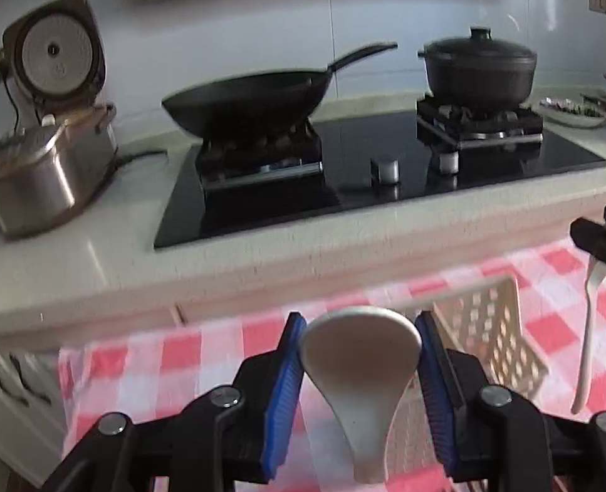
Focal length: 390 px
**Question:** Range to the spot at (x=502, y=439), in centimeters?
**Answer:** 6.3cm

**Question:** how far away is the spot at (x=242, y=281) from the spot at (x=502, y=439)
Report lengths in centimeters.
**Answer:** 41.6cm

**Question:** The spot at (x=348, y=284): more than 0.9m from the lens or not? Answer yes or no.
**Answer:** no

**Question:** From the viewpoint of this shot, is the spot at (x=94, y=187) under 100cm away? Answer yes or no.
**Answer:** yes

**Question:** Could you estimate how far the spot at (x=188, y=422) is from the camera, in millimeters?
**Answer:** 76mm

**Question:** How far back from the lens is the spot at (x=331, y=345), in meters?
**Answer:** 0.122m

